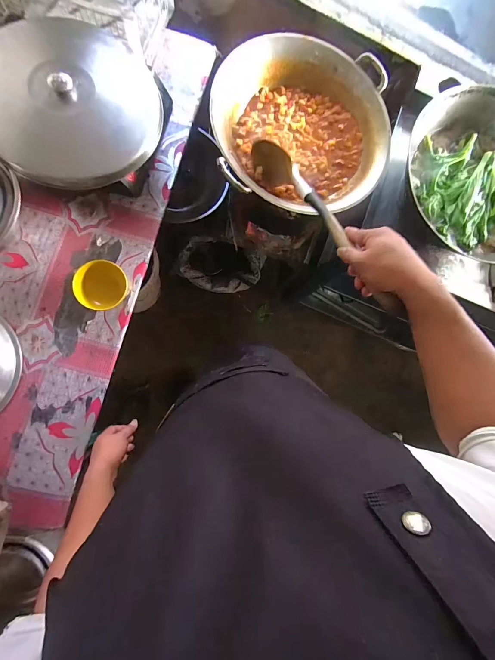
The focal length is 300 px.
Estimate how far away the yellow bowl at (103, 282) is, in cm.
69.3
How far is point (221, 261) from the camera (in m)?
1.29
